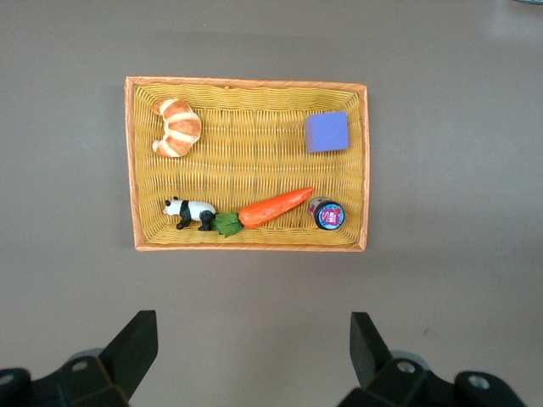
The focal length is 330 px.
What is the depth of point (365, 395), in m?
0.085
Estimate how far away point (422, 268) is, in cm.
64.7
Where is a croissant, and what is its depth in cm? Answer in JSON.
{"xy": [181, 122], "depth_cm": 54.3}
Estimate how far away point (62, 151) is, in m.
0.584
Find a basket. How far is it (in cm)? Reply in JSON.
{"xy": [249, 158], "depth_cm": 60.4}
